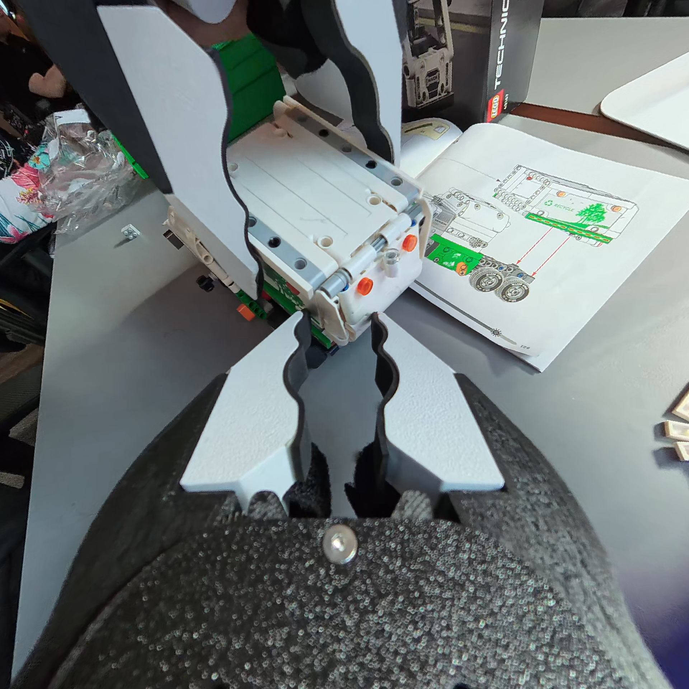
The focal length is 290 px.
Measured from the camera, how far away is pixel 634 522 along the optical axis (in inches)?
5.11

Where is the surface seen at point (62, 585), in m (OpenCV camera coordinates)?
(-0.198, 0.169, 0.203)

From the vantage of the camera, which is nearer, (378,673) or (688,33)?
(378,673)

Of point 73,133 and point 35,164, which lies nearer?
point 73,133

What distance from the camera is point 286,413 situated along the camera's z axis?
0.08 metres

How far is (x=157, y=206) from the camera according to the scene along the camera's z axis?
47.4 cm

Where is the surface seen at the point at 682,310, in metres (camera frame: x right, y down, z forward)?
(0.192, -0.019, 0.164)

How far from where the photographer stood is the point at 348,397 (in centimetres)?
20.4

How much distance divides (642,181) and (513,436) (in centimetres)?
26.0

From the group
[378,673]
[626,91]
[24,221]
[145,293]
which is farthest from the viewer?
[24,221]

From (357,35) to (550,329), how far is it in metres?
0.18

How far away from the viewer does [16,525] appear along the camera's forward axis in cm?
31.3

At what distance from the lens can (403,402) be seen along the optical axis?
8.3 cm

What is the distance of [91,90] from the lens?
7.3 centimetres

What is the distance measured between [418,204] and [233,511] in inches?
5.46

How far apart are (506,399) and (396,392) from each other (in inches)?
4.64

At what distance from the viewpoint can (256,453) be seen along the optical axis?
6.9cm
